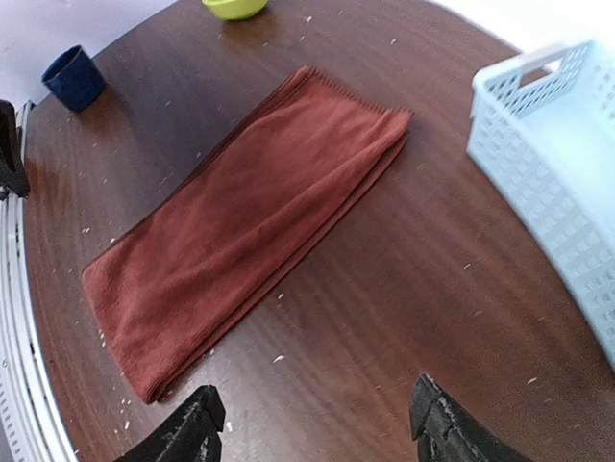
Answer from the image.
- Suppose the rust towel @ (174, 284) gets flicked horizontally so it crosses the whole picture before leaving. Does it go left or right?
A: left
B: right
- B
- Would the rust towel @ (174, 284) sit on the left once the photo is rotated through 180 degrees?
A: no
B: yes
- A
